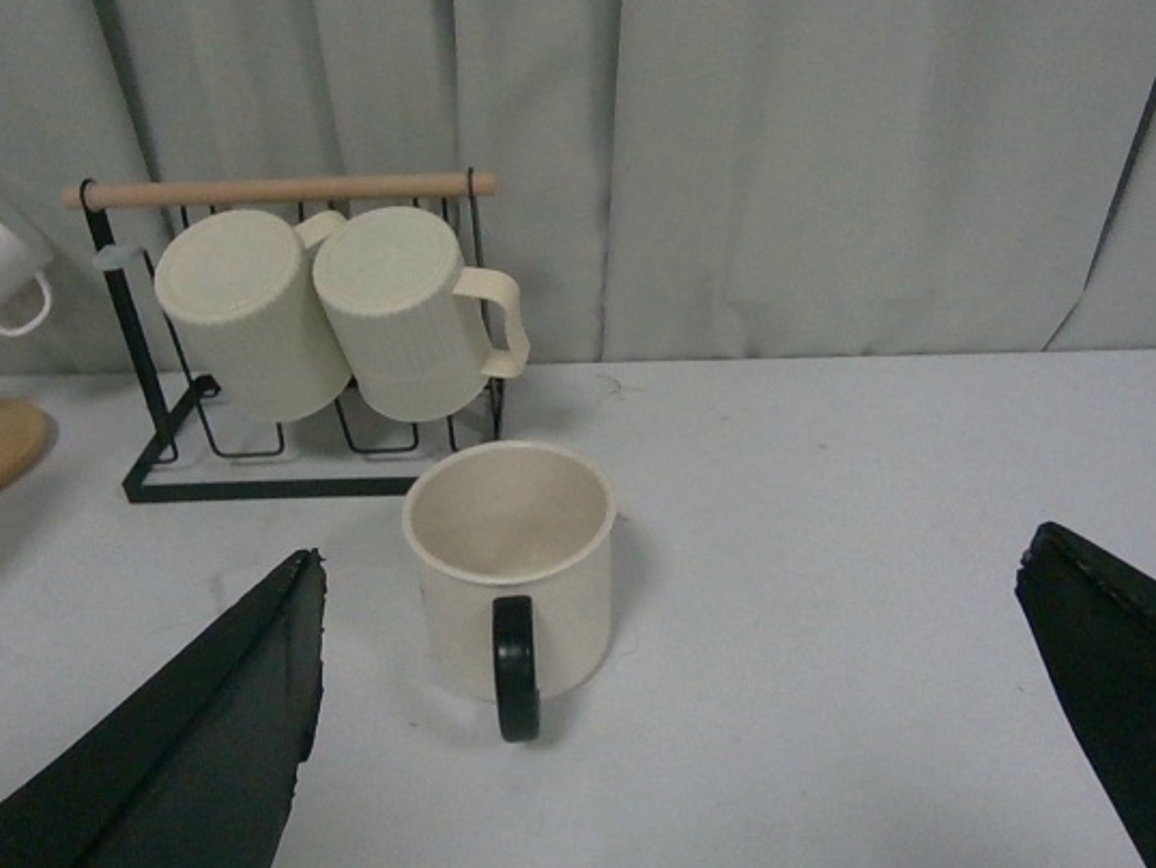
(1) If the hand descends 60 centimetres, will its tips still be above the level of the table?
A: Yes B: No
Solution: B
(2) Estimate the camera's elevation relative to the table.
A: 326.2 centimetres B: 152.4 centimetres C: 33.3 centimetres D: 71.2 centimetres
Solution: C
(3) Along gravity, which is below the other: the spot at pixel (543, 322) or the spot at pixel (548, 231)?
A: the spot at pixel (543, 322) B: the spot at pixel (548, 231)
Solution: A
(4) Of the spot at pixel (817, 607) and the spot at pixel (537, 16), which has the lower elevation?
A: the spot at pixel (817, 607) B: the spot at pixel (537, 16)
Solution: A
